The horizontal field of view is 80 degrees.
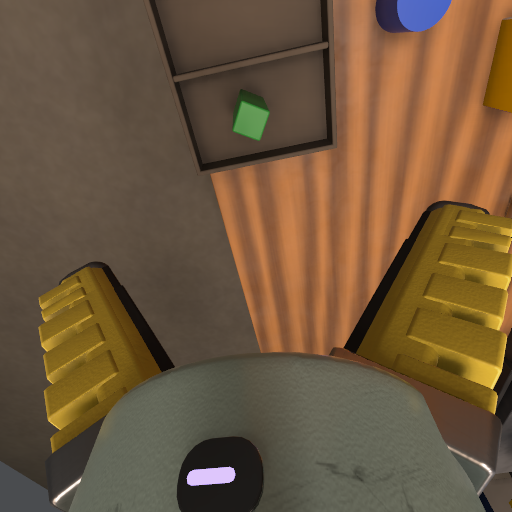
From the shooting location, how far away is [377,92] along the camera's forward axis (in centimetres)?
37.5

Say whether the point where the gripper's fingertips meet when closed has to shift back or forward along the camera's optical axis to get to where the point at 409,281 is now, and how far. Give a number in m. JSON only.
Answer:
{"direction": "back", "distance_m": 0.044}

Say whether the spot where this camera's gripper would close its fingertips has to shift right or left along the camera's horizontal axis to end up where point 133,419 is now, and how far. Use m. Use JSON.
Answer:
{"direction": "left", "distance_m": 0.021}

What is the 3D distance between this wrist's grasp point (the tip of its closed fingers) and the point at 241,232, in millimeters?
366

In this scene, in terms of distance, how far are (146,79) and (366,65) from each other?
99.9 cm

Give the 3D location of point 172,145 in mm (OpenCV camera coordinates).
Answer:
(-340, -450, 1236)

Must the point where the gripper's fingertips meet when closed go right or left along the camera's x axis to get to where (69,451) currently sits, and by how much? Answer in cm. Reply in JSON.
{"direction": "left", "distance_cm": 3.7}

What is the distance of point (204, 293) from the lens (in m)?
1.706

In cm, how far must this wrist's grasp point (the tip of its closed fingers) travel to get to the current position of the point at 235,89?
31.6

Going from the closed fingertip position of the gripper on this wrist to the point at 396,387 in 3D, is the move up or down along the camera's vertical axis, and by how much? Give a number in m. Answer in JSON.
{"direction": "down", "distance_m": 0.017}

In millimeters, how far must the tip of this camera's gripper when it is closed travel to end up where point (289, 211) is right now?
356

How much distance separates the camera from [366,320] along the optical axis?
7.0 cm

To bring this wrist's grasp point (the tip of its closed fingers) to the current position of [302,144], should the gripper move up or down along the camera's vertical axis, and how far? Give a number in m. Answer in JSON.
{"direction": "up", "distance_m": 0.149}

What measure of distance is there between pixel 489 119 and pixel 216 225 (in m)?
1.171

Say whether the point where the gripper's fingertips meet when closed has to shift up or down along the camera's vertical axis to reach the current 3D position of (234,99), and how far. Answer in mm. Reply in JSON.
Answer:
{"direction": "up", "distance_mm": 193}

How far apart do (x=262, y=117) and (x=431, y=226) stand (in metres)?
0.246

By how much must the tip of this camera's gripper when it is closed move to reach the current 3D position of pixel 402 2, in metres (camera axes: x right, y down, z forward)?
(0.134, -0.240, 0.165)

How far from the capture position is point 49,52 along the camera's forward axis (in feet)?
3.408

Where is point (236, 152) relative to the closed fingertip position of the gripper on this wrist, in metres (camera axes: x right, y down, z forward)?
(-0.029, -0.141, 0.284)

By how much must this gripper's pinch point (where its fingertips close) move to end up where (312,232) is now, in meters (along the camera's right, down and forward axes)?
(0.088, -0.041, 0.369)
